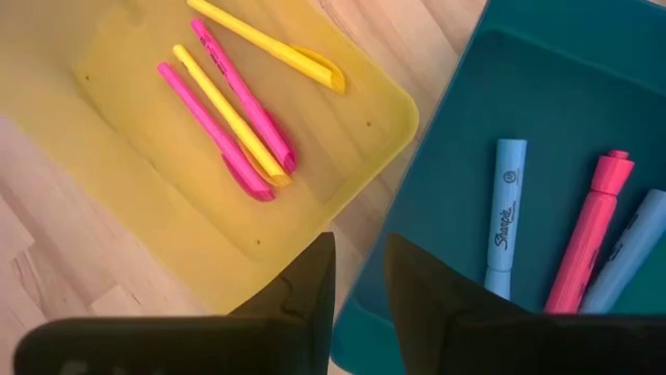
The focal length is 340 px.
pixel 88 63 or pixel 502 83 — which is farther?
pixel 88 63

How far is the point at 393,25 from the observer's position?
24.3 cm

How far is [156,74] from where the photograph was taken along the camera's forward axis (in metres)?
0.27

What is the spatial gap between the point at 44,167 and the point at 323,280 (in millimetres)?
351

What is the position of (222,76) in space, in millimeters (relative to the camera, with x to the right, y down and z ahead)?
(-85, -88, 263)

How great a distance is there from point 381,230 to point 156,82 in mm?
219

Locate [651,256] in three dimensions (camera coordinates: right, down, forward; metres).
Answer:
(0.225, 0.047, 0.234)

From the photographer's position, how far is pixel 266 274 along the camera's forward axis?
28.8 centimetres

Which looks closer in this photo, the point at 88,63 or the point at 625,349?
the point at 625,349

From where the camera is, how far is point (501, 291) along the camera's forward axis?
0.24 m

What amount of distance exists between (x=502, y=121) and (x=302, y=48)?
0.15 metres

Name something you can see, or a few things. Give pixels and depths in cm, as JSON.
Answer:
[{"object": "light blue marker", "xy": [507, 213], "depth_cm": 23.3}, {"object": "yellow bin", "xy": [390, 125], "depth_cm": 25.2}, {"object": "blue bin", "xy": [458, 136], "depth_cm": 24.6}]

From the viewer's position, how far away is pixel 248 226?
0.930ft

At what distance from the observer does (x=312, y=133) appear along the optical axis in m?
0.26

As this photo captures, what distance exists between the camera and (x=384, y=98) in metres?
0.25

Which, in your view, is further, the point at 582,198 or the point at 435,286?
the point at 582,198

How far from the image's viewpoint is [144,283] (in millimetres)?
308

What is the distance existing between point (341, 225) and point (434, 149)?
0.09 metres
